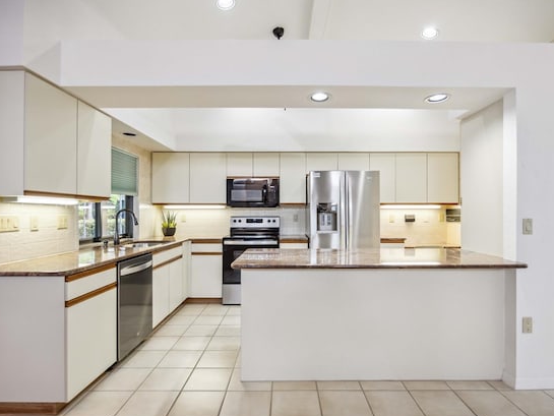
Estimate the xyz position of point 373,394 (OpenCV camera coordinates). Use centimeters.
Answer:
(66, 126, 214)

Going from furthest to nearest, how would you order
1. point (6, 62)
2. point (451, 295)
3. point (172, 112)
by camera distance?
1. point (172, 112)
2. point (451, 295)
3. point (6, 62)

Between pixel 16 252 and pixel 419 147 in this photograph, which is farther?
pixel 419 147

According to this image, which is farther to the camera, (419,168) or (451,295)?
(419,168)

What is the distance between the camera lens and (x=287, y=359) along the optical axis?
2.32m

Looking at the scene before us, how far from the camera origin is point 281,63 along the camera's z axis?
2.17 metres

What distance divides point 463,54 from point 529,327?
1963 millimetres

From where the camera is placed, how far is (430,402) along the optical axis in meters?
2.05

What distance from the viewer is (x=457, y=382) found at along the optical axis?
2.27m

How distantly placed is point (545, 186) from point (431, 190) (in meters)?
2.35

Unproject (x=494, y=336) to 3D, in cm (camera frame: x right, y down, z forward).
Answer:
(161, 95, 231)

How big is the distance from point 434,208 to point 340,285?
327 cm

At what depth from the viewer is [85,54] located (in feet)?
7.16

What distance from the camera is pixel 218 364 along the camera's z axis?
2.58 meters

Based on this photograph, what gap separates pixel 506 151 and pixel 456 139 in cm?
238

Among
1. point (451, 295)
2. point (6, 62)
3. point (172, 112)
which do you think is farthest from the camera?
point (172, 112)

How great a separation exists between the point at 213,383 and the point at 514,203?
250cm

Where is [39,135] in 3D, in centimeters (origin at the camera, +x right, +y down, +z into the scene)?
(-157, -48, 214)

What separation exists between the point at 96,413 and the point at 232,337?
1340mm

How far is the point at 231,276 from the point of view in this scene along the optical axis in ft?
14.0

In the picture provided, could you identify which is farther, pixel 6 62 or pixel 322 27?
pixel 322 27

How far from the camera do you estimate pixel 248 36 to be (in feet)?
9.31

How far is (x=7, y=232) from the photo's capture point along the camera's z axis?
7.29 ft
